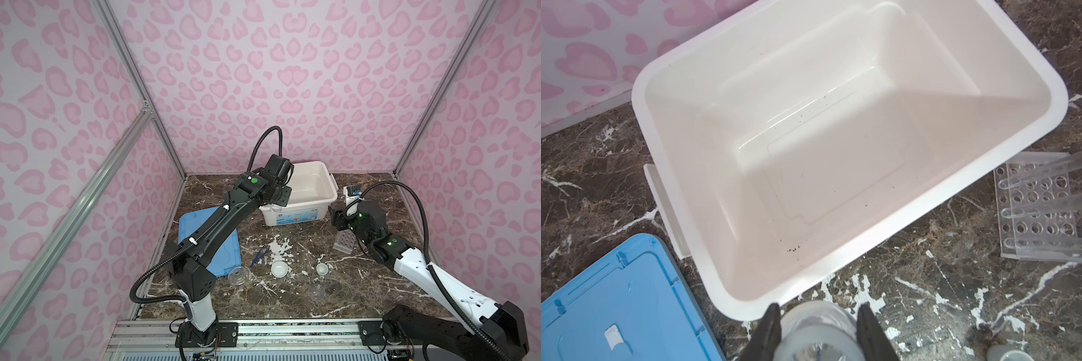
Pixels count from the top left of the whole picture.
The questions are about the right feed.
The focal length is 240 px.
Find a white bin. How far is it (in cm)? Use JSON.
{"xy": [947, 60], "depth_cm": 27.1}
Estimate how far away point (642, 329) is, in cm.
34.1
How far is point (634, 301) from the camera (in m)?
0.349
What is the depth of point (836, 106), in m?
0.387
